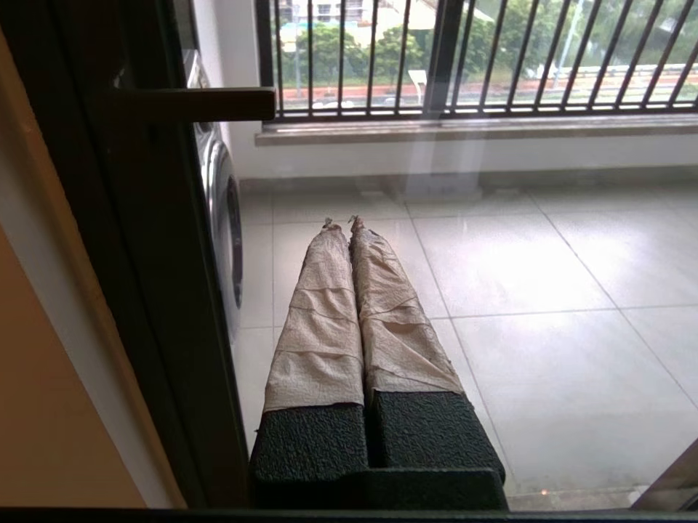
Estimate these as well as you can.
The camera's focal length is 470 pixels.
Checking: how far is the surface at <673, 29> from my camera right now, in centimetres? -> 216.4 cm
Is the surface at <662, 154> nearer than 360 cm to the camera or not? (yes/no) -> yes
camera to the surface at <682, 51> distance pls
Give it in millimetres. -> 2232 mm
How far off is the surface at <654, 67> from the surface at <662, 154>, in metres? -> 0.396 m
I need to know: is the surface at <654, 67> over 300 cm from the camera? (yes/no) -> no
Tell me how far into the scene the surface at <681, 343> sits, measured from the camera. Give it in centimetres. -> 162.4 cm
